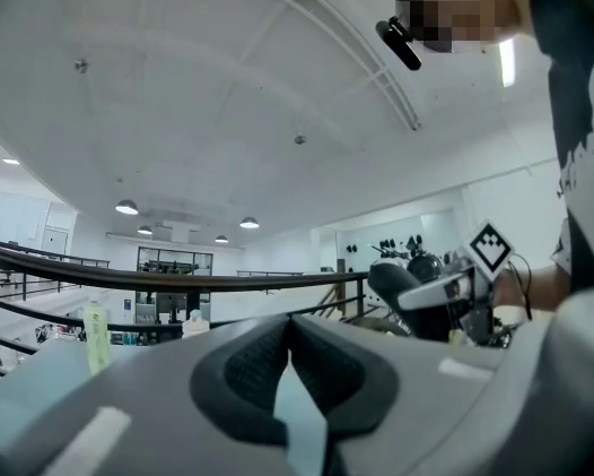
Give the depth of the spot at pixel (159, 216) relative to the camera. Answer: 547 centimetres
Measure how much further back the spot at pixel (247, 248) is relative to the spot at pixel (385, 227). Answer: 198 centimetres
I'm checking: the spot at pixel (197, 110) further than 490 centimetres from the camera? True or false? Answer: False
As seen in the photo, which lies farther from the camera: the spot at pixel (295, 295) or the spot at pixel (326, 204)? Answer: The spot at pixel (326, 204)
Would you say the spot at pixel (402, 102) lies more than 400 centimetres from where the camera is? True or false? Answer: False
